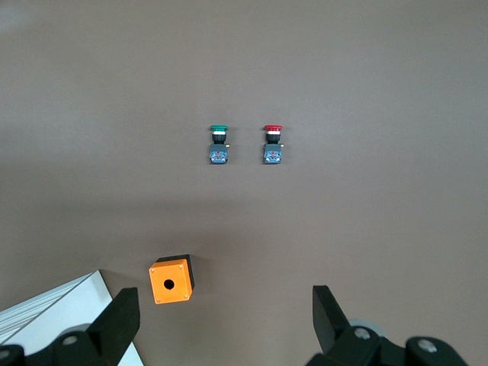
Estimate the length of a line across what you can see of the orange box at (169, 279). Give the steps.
Real size ≈ 8.5 cm
Edges: (151, 282), (192, 276)
Apparent size = √((192 - 151)² + (282 - 276)²) = 41 px
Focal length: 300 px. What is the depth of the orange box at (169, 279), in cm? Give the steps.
Distance = focal length · real size / apparent size = 300 · 8.5 / 41 = 62.2 cm
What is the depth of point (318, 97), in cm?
61.5
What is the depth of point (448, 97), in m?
0.607
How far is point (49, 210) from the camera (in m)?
0.655
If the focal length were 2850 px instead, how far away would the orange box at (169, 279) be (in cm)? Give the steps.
Distance = focal length · real size / apparent size = 2850 · 8.5 / 41 = 590.9 cm
